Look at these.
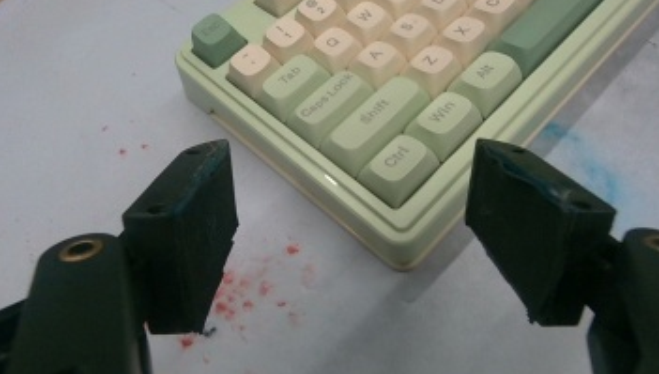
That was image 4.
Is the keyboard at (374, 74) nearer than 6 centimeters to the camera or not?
no
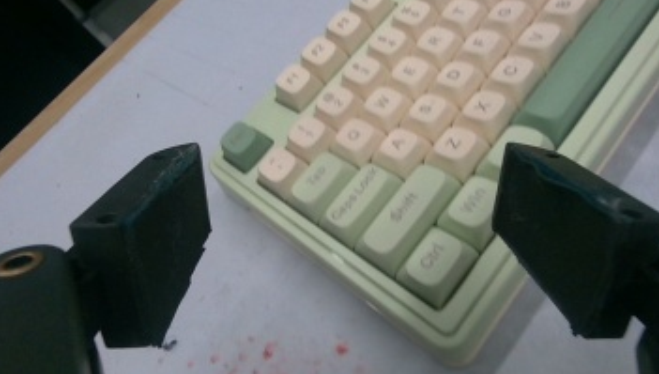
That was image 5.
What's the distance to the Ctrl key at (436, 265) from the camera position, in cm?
Roughly 12.7 centimeters from the viewpoint.
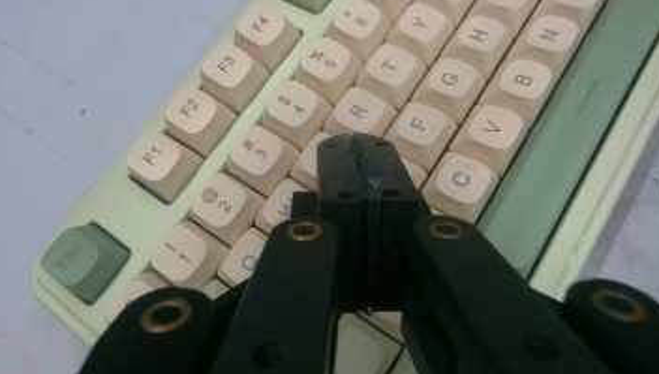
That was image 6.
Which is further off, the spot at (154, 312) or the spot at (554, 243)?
The spot at (554, 243) is more distant.
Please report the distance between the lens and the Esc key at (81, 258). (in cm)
Depth: 11.9 centimeters.
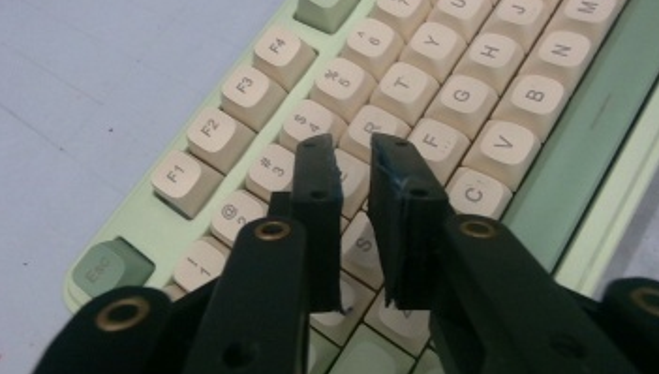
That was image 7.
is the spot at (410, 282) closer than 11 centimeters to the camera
yes
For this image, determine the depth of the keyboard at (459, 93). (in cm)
13.0 centimeters or so.
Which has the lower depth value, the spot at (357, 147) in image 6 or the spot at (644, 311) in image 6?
The spot at (644, 311) in image 6 is nearer.
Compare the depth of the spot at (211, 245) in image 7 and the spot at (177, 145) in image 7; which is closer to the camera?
The spot at (211, 245) in image 7 is in front.
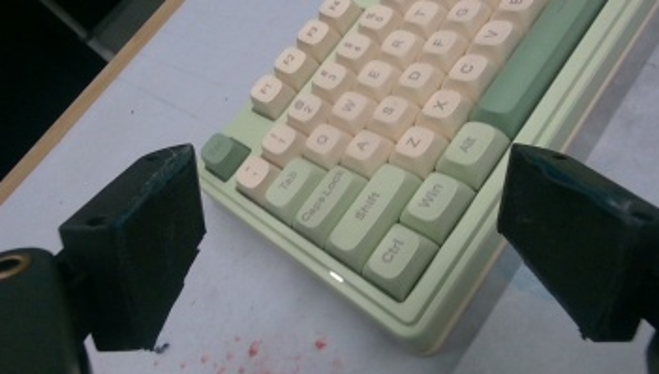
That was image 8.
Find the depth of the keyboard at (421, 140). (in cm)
Roughly 15.3 centimeters.
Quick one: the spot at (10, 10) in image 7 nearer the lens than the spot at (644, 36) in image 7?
no
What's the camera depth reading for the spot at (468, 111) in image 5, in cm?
The depth is 15.2 centimeters.
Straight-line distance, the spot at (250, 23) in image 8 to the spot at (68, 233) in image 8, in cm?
About 28.9 centimeters.
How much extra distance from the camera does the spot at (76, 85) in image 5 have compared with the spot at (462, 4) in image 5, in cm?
22.9 centimeters behind.
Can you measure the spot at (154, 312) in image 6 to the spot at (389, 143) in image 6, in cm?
~6.7 centimeters
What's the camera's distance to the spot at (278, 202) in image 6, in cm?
Close to 12.1 centimeters.
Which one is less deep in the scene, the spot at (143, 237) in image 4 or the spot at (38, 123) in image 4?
The spot at (143, 237) in image 4 sits closer.
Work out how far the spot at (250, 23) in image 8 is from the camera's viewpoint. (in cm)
The depth is 32.3 centimeters.
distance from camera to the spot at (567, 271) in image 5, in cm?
That's 8.0 centimeters.
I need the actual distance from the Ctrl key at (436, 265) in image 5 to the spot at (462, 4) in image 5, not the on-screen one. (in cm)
That's roughly 12.2 centimeters.
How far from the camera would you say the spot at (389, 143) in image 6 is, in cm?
10.5 centimeters from the camera.
